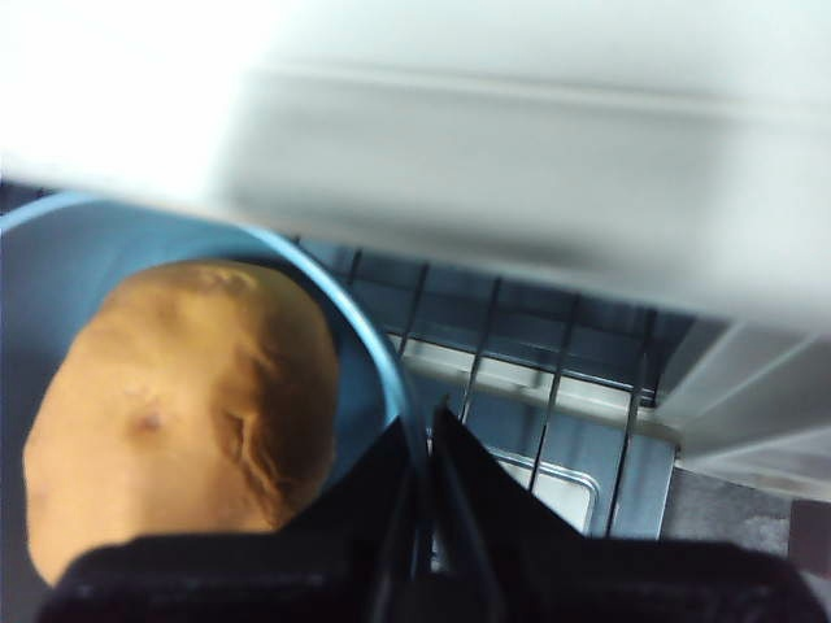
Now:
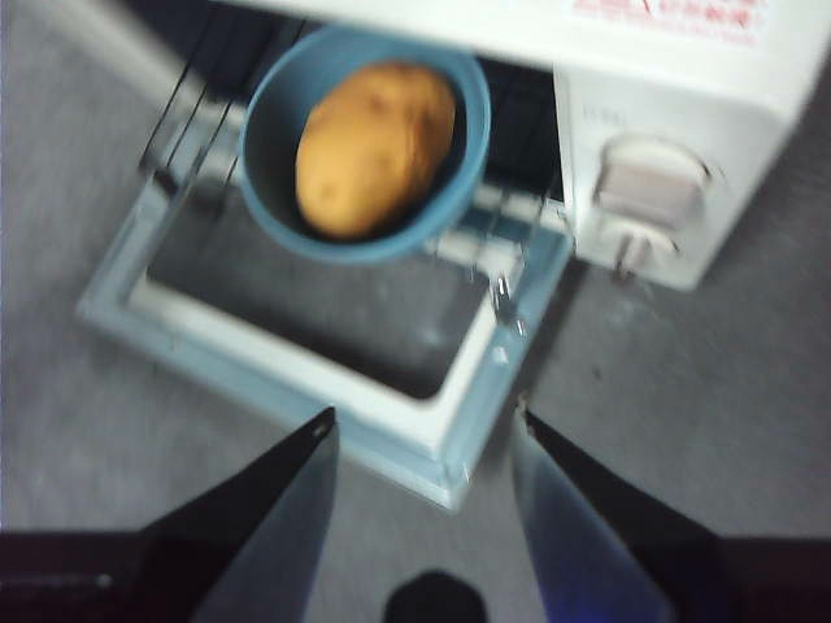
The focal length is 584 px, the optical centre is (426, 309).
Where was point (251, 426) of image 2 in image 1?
out of view
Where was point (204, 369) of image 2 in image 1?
out of view
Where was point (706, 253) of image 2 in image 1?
out of view
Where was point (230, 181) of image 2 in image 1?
hidden
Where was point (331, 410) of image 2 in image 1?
on the gripper
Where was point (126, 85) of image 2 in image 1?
out of view
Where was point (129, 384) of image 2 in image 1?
out of view
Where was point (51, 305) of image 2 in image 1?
out of view
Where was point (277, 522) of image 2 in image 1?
on the gripper
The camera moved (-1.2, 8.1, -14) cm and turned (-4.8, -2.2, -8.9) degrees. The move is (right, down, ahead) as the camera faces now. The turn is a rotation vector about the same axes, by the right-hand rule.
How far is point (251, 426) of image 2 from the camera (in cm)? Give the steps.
Same point in image 1: out of view, so can't triangulate
Depth by eye ≈ 39.7 cm
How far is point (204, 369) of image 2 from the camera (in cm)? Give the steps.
Same point in image 1: out of view, so can't triangulate
Depth by eye ≈ 38.3 cm
